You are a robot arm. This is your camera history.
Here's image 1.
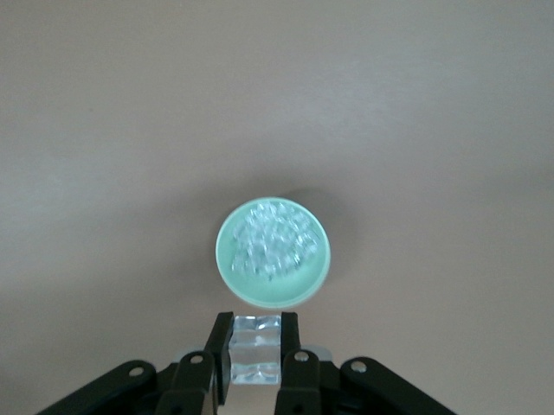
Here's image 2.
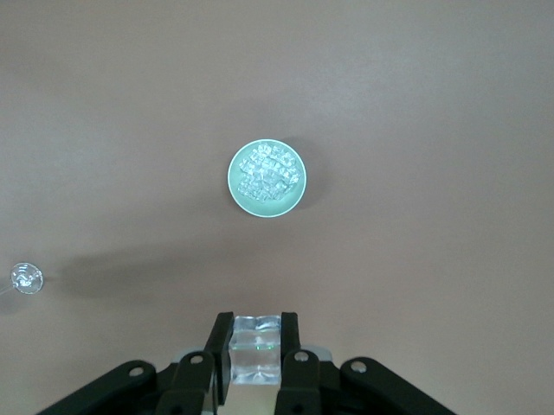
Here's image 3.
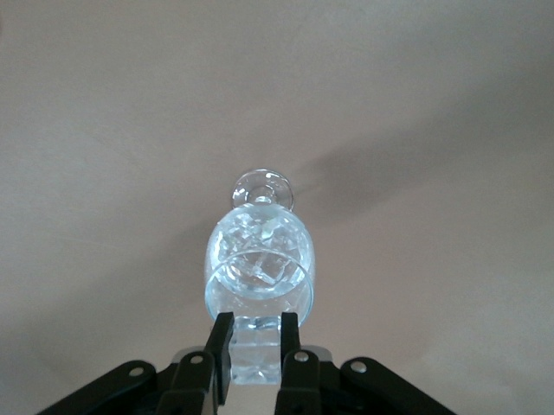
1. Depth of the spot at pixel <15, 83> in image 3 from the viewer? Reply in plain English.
339 millimeters from the camera.
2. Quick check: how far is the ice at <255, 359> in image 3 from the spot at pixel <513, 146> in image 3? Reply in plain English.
~378 millimeters
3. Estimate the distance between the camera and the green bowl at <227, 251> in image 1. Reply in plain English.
That's 418 millimeters.
